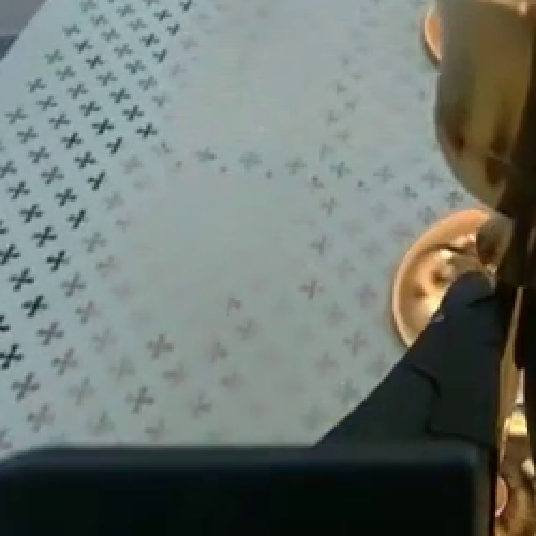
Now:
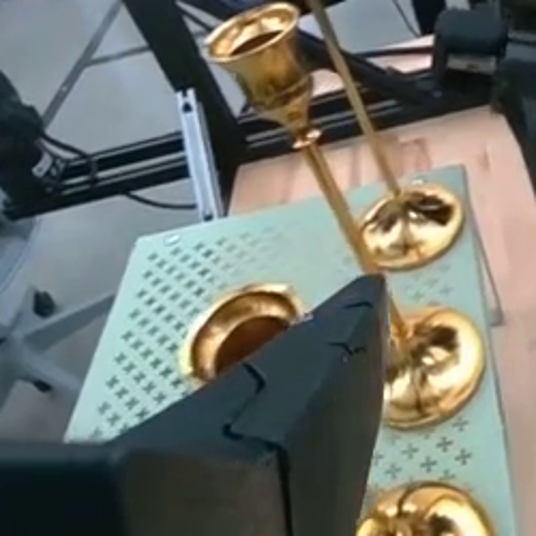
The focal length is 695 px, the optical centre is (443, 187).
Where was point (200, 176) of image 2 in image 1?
out of view
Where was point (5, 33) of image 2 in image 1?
out of view
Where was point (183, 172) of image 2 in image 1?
out of view
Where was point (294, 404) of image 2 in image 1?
on the gripper
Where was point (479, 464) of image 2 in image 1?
out of view
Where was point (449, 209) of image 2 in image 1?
out of view
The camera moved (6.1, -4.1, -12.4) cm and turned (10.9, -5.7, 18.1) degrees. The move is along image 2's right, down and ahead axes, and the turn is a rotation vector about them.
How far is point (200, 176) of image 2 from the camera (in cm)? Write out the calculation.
In image 1: out of view, so can't triangulate
Depth by eye ≈ 70.8 cm
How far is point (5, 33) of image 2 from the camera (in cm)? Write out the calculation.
In image 1: out of view, so can't triangulate
Depth by eye ≈ 379.9 cm
